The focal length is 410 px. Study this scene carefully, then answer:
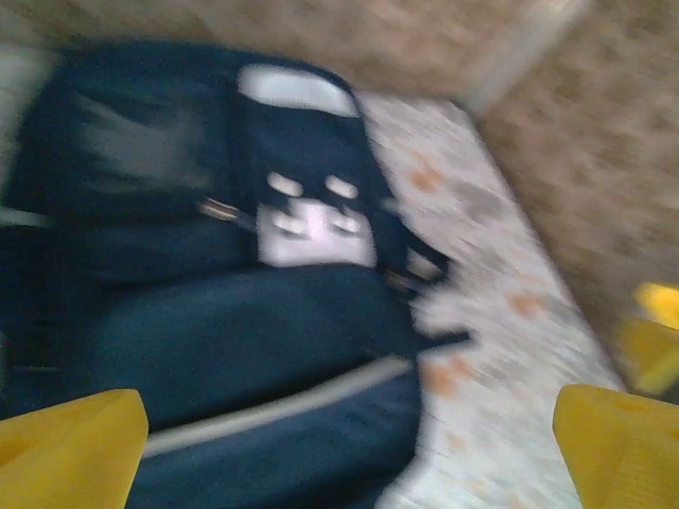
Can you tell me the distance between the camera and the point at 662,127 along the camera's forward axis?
608mm

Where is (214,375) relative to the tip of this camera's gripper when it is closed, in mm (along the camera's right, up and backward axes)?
(-89, -48, -187)

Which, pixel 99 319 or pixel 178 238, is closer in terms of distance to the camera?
pixel 99 319

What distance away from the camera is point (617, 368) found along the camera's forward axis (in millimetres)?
680

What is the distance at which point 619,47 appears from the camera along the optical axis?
25.13 inches

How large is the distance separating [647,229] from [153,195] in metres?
0.701

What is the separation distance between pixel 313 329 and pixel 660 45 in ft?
2.178

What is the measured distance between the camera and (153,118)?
0.323 metres

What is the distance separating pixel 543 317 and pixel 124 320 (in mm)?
580

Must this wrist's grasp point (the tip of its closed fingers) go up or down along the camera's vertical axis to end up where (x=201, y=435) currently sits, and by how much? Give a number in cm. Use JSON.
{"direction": "down", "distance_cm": 8.1}

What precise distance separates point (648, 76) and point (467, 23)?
285mm

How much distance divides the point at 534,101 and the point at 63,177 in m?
0.758

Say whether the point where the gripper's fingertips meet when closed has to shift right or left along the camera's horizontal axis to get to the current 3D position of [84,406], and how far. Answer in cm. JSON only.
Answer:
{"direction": "left", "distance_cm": 5.3}

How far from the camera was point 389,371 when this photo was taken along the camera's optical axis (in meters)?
0.341

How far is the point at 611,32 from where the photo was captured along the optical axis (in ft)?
2.111

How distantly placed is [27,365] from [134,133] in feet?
0.591

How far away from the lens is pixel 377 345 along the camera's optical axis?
354 mm

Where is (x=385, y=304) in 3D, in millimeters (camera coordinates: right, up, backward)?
(39, -46, -381)

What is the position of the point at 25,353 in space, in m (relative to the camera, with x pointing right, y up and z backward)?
(-0.213, -0.066, -0.275)

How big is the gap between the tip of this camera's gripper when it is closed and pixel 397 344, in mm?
280

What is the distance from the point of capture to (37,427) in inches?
2.85

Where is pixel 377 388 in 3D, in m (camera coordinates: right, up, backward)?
(0.027, -0.108, -0.333)

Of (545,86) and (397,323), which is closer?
(397,323)

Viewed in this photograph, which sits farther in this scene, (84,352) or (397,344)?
(397,344)

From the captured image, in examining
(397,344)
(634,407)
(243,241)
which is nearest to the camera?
(634,407)

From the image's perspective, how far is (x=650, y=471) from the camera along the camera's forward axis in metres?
0.067

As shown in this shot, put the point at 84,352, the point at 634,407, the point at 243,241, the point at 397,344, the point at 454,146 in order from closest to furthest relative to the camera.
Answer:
the point at 634,407, the point at 84,352, the point at 243,241, the point at 397,344, the point at 454,146
